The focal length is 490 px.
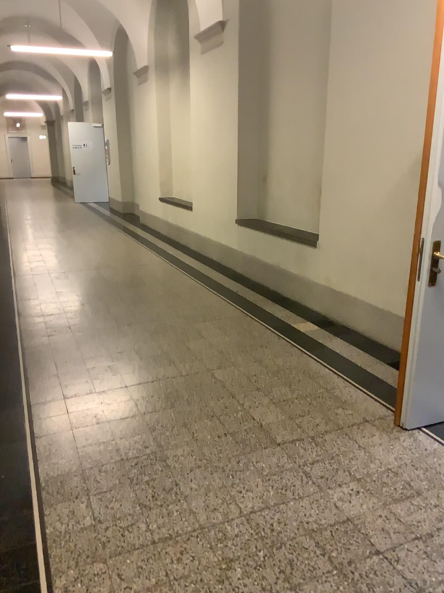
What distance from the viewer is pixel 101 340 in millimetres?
4051

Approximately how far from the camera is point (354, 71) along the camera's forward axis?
157 inches

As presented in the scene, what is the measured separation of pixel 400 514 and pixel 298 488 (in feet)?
1.47

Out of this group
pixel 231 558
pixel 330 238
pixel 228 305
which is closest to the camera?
pixel 231 558

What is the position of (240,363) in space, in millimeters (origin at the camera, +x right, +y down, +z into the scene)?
(144, 544, 3631)

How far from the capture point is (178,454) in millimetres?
2547

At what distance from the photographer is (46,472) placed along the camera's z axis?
94.4 inches

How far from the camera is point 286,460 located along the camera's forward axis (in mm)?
2490

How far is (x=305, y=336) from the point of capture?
4.21m

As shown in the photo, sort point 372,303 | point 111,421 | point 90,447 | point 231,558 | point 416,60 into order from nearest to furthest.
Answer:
point 231,558 → point 90,447 → point 111,421 → point 416,60 → point 372,303

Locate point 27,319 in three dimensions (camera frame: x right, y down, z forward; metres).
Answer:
(-1.78, 0.27, 4.53)

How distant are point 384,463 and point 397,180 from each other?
2.11 meters

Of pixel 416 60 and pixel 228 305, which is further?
pixel 228 305

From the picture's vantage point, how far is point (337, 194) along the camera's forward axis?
4.36 meters

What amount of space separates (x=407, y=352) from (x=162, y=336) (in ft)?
6.98

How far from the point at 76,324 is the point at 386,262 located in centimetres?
272

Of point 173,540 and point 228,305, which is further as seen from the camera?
point 228,305

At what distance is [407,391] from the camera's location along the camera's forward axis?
8.87 feet

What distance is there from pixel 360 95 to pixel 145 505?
3.38 meters

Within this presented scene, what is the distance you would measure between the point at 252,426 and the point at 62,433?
106cm

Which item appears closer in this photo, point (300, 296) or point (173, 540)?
point (173, 540)

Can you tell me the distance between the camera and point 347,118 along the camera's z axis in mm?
4117

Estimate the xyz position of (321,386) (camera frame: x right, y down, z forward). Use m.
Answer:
(0.67, 0.65, 3.28)
